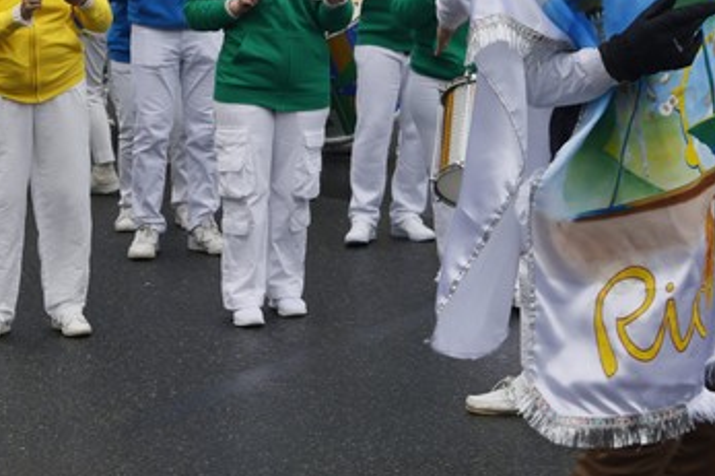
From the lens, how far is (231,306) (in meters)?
9.60

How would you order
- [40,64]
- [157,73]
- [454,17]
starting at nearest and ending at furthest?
1. [454,17]
2. [40,64]
3. [157,73]

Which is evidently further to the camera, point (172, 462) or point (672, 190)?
point (172, 462)

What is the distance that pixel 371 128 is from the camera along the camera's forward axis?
457 inches

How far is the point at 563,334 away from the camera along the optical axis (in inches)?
199

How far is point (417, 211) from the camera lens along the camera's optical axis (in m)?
11.6

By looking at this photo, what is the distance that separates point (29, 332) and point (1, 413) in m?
1.45

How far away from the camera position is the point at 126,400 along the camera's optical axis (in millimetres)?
8280

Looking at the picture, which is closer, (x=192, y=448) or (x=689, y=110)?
(x=689, y=110)

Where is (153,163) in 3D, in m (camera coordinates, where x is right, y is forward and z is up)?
(-0.94, 11.44, 0.34)

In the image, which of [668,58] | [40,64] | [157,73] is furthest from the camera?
[157,73]

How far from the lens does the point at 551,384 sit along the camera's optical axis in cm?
508

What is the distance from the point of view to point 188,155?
1155 centimetres

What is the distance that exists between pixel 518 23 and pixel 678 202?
49 centimetres

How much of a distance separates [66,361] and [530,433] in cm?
203

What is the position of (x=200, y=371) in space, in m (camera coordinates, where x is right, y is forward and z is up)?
(-0.55, 8.74, -0.47)

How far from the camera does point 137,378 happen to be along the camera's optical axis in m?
8.66

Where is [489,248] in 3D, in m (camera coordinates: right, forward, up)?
(0.28, 5.23, -0.02)

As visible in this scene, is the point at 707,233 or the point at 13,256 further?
the point at 13,256

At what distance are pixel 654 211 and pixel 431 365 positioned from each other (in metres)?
3.79

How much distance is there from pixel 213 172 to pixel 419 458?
4.36 m

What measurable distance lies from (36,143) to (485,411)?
244cm

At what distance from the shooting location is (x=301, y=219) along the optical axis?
990cm
